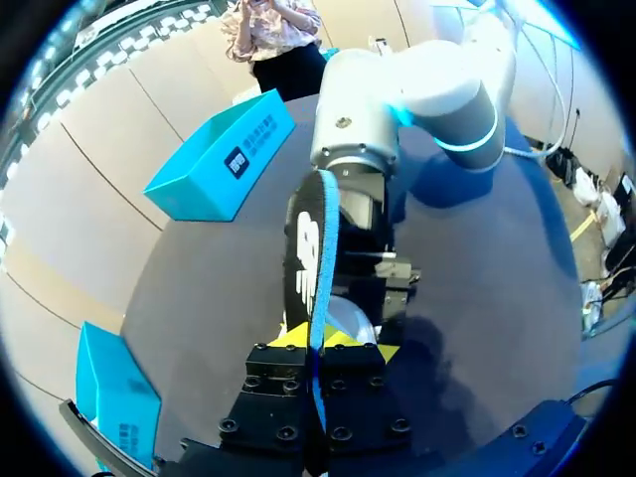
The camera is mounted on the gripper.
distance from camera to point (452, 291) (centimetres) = 20.4
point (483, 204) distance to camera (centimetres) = 23.9
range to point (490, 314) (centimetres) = 16.9
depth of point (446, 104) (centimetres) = 12.8
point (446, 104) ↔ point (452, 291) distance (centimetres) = 19.8
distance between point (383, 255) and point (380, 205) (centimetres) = 4.3
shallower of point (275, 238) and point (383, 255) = point (383, 255)
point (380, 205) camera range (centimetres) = 15.4
